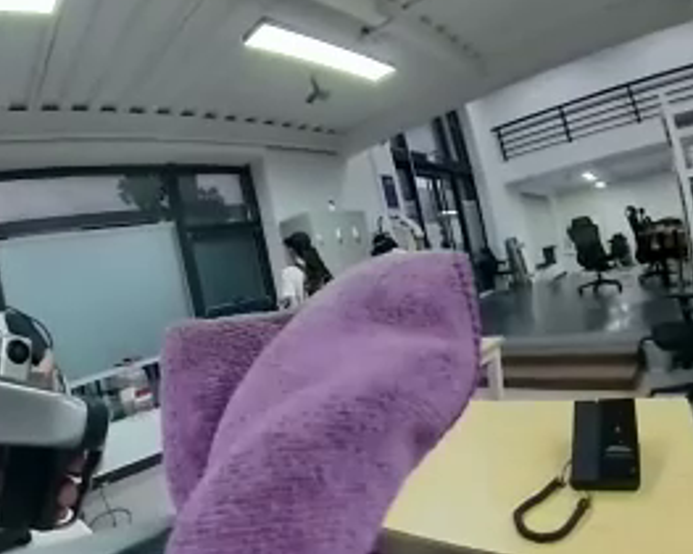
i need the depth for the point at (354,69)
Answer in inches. 100.8 in
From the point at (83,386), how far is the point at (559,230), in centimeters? 892.9 cm
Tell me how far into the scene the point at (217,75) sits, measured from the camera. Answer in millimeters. 2768 mm
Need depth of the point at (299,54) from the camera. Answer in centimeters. 220.0 cm
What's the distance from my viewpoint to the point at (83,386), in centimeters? 253.4 cm
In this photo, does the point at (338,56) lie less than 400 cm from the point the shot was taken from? yes
